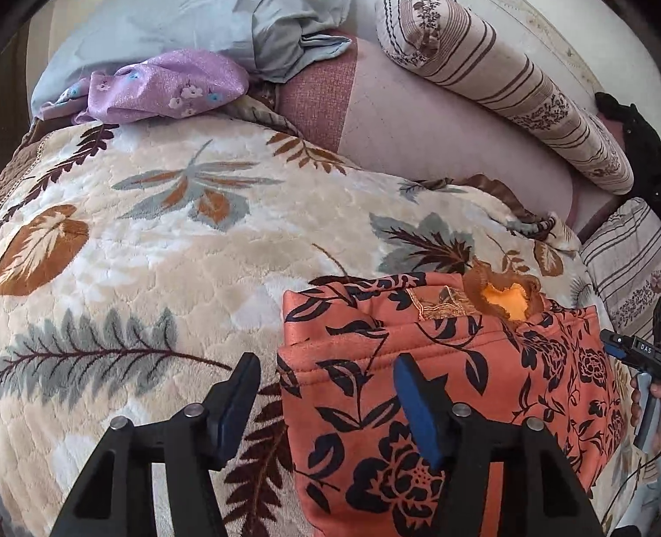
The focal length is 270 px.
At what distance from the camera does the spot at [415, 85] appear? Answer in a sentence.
Its depth is about 335 mm.

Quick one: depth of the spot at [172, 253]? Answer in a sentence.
The spot at [172, 253] sits about 177 mm away.

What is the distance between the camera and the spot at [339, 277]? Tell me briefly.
Maybe 213 mm.

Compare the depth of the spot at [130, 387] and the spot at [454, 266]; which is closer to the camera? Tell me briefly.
Should be the spot at [130, 387].

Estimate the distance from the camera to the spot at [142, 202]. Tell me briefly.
Depth: 202 mm.

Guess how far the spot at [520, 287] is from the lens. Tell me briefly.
Around 272 mm.

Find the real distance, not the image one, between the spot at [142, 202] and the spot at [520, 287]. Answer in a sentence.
It comes to 426 mm.

